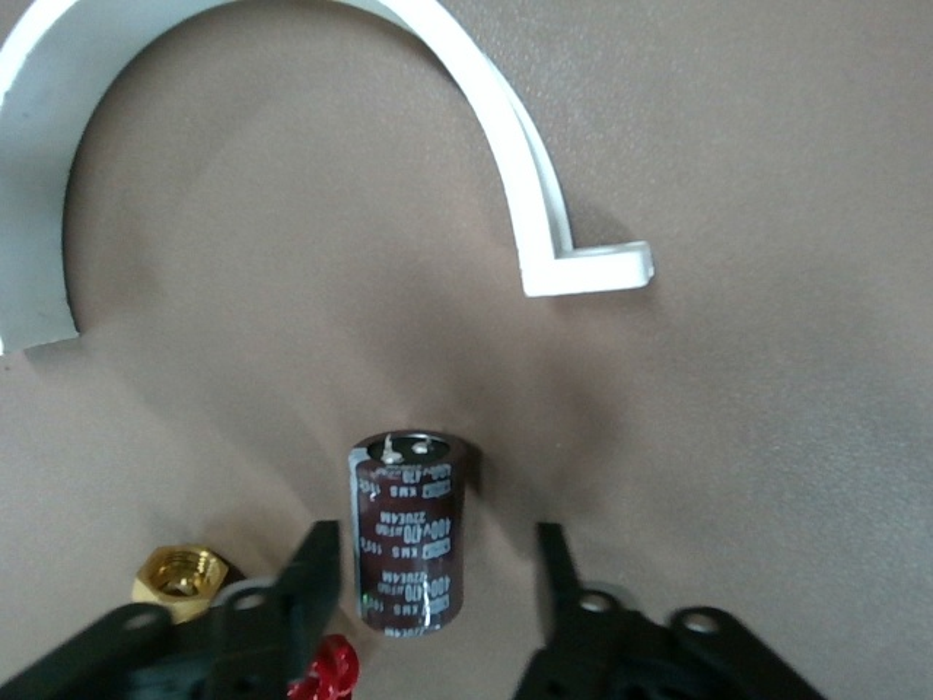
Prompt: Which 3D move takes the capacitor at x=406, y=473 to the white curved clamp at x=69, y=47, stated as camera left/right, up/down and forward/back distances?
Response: Left 3.3 inches, up 4.2 inches, forward 0.1 inches.

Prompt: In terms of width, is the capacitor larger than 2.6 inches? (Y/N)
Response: N.

